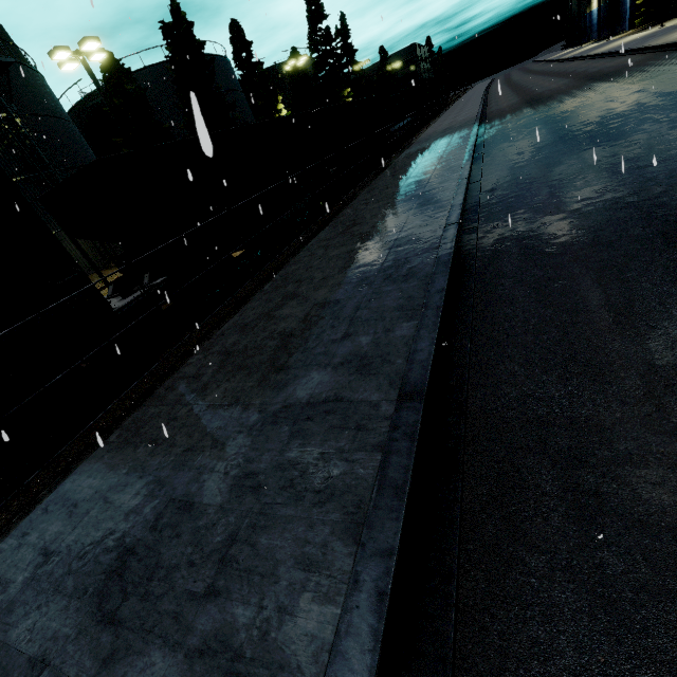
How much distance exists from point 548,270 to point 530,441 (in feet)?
11.7

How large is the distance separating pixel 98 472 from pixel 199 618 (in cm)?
334

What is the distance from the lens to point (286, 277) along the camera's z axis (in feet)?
32.2

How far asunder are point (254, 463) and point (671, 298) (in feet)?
17.7

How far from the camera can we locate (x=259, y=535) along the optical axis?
3.18 meters

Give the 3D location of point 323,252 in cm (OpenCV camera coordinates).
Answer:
(-48, -270, 1062)

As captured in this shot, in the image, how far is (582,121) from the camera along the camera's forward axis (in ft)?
45.2

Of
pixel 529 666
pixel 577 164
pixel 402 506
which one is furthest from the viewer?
pixel 577 164

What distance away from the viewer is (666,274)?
4488 mm

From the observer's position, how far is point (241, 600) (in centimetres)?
275

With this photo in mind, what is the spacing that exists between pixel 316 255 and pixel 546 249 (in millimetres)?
6336

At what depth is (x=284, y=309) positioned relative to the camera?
7.77 metres

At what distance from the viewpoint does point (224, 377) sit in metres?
6.08

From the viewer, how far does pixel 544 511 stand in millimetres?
2727

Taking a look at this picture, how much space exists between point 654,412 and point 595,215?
5.17m

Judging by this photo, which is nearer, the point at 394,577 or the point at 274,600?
the point at 394,577

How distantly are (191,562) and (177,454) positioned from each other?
179 centimetres

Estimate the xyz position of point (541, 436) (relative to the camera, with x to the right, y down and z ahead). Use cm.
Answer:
(195, 94, 326)

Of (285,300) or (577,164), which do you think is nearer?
(285,300)

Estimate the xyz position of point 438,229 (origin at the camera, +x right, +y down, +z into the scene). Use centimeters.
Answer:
(250, -274, 847)

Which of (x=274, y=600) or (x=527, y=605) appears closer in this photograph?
(x=527, y=605)

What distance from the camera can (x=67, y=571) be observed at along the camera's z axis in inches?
144

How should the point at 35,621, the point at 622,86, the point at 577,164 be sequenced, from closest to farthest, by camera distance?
1. the point at 35,621
2. the point at 577,164
3. the point at 622,86
